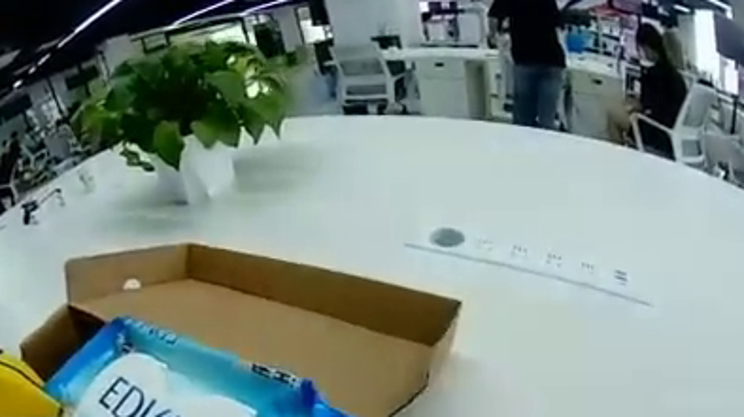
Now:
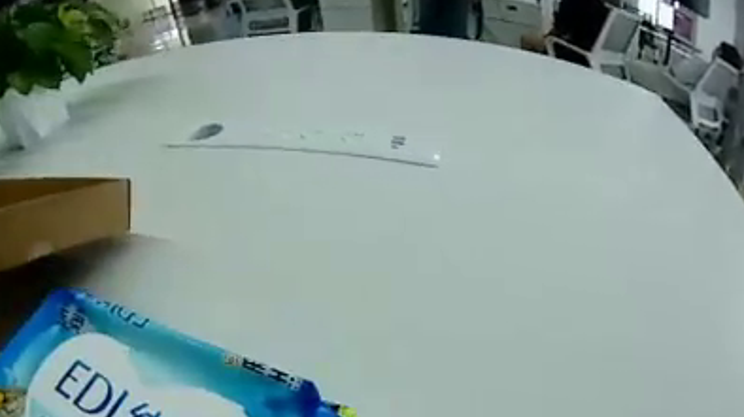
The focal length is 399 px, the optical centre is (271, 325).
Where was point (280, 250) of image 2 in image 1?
[584, 385]
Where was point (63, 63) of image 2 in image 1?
[241, 117]
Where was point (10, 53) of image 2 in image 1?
[191, 98]
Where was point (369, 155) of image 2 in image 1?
[606, 291]
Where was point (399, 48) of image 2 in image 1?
[559, 153]
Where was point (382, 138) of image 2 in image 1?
[607, 272]
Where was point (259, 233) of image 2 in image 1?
[562, 367]
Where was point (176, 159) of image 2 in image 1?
[433, 265]
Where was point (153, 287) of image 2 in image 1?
[493, 415]
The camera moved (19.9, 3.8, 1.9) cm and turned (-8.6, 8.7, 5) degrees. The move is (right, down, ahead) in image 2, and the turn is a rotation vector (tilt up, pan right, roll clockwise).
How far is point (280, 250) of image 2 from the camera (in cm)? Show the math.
In image 1: (584, 385)
Lens distortion: too large to triangulate
Estimated depth ≈ 25.3 cm
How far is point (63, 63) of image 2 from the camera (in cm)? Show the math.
In image 1: (241, 117)
Lens distortion: too large to triangulate
Estimated depth ≈ 51.3 cm
